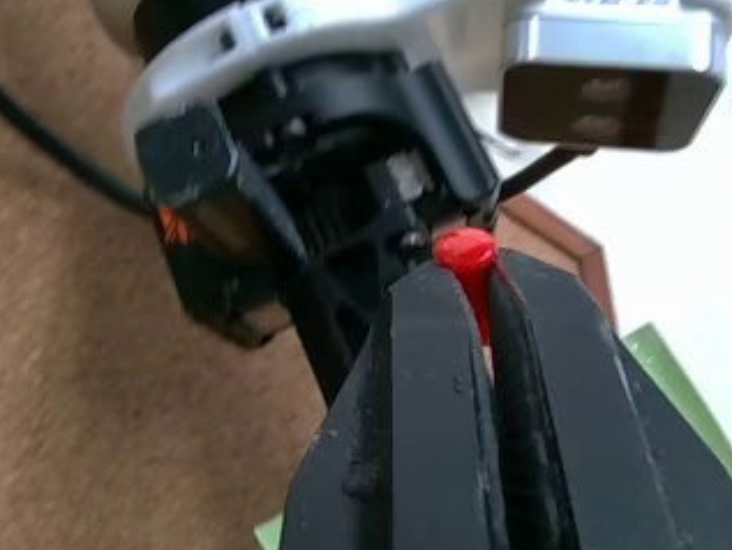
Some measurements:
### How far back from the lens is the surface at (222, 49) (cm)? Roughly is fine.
~16 cm.

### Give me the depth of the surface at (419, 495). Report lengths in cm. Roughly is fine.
~6 cm.

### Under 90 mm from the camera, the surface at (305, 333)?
Nope.

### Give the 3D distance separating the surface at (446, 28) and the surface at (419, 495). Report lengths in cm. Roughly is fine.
~12 cm.

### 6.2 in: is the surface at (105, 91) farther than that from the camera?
Yep.

